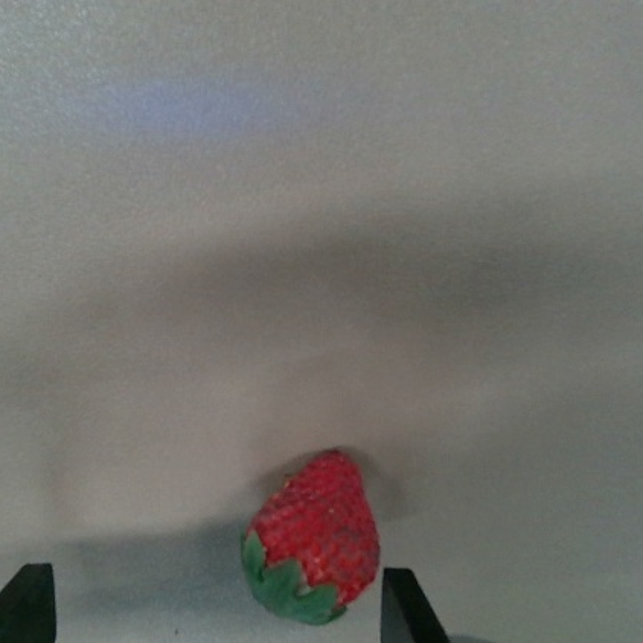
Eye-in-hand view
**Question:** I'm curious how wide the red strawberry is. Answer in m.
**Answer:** 0.034 metres

